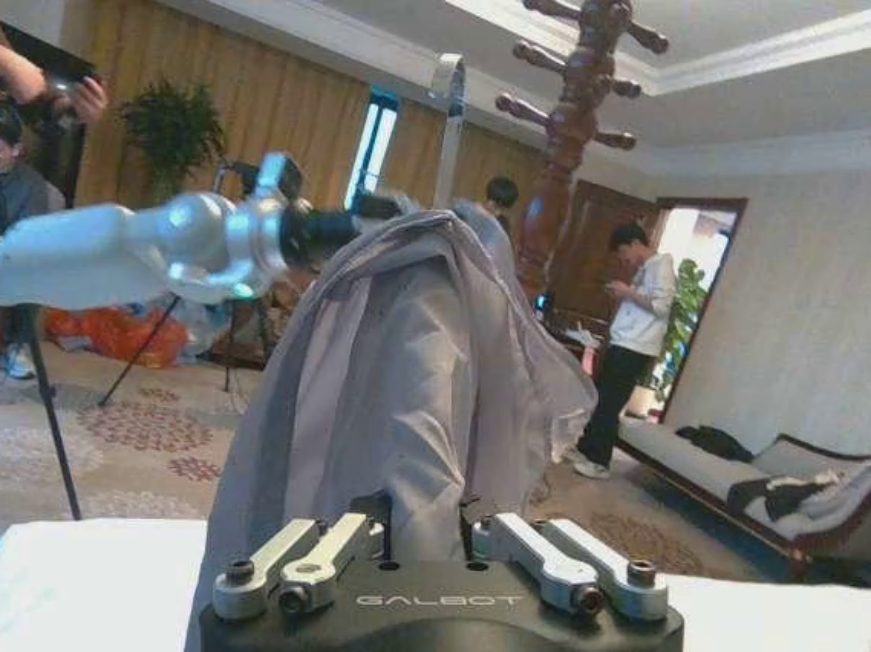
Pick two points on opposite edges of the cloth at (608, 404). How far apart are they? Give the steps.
Real span ≈ 76.5 cm
Endpoints: (586, 458), (631, 350)
Span in the image = √((631 − 586)² + (458 − 350)²) = 117 px
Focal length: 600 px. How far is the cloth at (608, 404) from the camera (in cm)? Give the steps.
Depth = focal length × real span ÷ span in the image = 600 × 76.5 ÷ 117 = 392.3 cm
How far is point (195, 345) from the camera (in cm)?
381.2
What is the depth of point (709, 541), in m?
3.283
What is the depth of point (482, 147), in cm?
553.0
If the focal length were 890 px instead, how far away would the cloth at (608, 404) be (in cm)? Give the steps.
Depth = focal length × real span ÷ span in the image = 890 × 76.5 ÷ 117 = 581.9 cm
